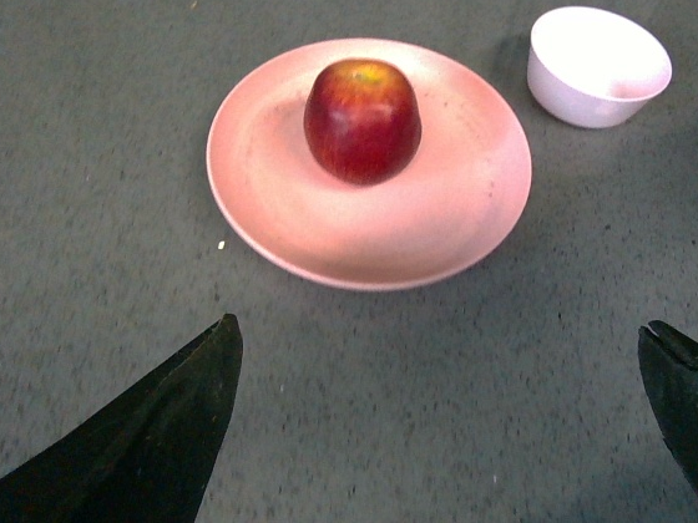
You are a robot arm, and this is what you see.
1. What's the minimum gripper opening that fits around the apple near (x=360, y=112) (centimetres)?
I'd estimate 7.4 cm.
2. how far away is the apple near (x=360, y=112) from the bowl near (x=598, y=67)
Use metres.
roughly 0.275 m
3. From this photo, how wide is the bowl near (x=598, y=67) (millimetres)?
About 113 mm.
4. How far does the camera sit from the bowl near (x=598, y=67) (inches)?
I'd say 18.0 in.
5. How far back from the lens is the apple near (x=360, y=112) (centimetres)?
Its depth is about 29.7 cm.
